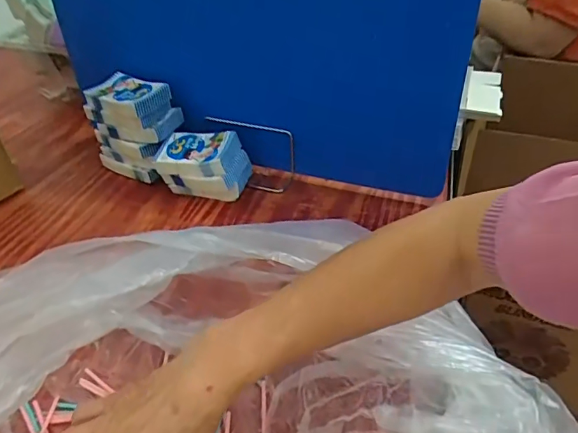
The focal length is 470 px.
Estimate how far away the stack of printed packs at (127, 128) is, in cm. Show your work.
Edges: (133, 77), (133, 179)
Real span: about 15.4 cm
Apparent span = 179 - 77 = 102 px
Distance = focal length * real span / apparent span = 470 * 15.4 / 102 = 71.0 cm
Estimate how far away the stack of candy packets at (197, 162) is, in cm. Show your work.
Edges: (154, 165), (252, 165)
Real span: about 14.1 cm
Apparent span = 252 - 154 = 98 px
Distance = focal length * real span / apparent span = 470 * 14.1 / 98 = 67.6 cm
